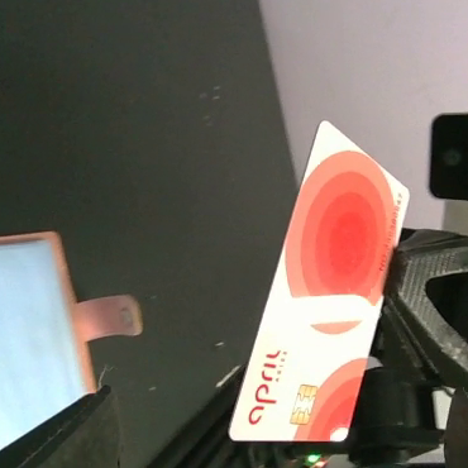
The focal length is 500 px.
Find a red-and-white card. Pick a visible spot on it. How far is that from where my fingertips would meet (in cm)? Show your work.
Where the fingertips would meet: pixel (283, 421), depth: about 9.6 cm
Red-and-white card: pixel (306, 368), depth: about 14.0 cm
Ahead = object depth - fingertip depth = 14.0 - 9.6 = 4.4 cm
Right of the fingertips: about 0.7 cm
Down from the fingertips: about 0.0 cm
Total distance = sqrt(ahead^2 + right^2 + down^2) = sqrt(4.4^2 + 0.7^2 + 0.0^2) = 4.5 cm
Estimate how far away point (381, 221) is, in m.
0.156
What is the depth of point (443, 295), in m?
0.213
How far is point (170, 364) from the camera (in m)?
0.349
